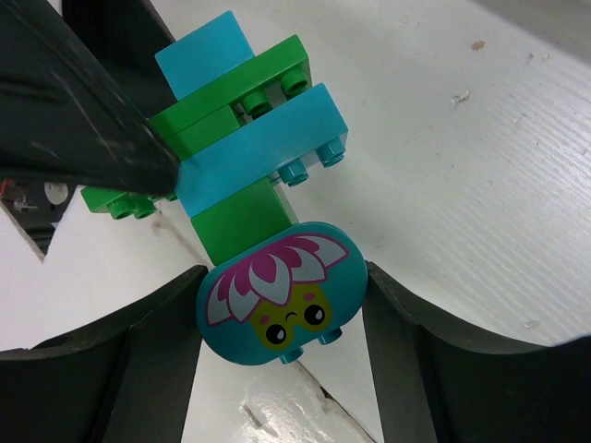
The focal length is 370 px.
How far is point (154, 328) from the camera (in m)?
0.09
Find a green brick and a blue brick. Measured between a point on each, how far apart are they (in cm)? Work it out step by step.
Green brick: at (257, 212), depth ≈ 12.5 cm
Blue brick: at (208, 53), depth ≈ 12.5 cm
Offset across the image ≈ 5.8 cm
Depth offset = 12.5 − 12.5 = 0.0 cm
Total distance = √(offset across the image² + depth offset²) = √(5.8² + 0.0²) = 5.8 cm
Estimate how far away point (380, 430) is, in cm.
22.0
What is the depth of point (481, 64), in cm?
18.2
